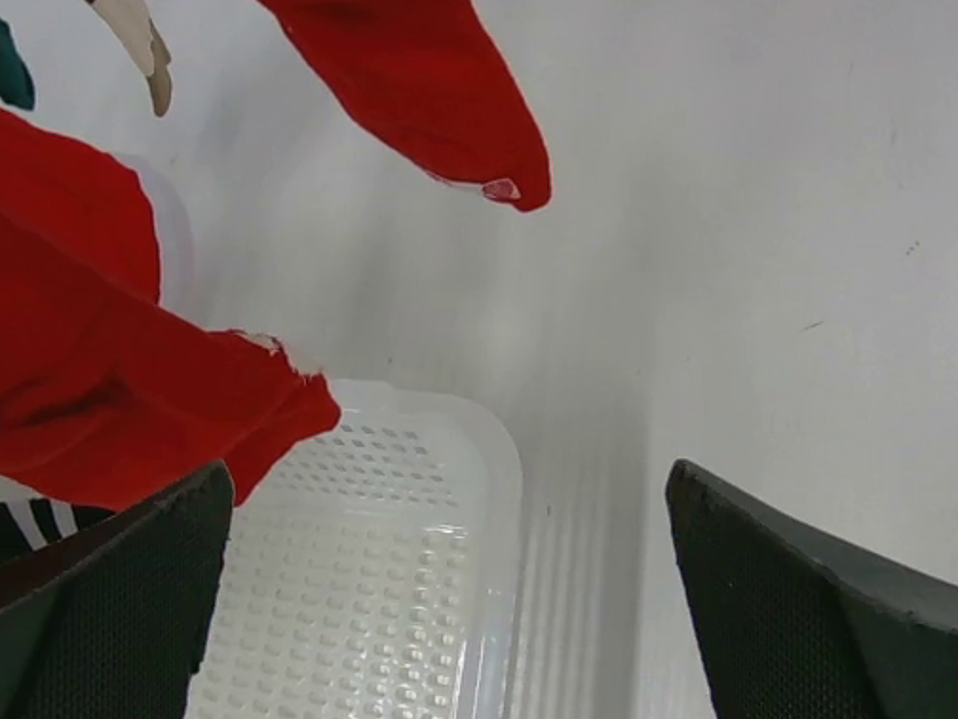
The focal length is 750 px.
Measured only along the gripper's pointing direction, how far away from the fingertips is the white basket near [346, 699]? Around 3.7 centimeters forward.
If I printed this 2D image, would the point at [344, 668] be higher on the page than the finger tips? No.
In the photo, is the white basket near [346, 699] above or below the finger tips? The white basket near [346, 699] appears below the finger tips in the photo.
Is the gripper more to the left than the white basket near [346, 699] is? no
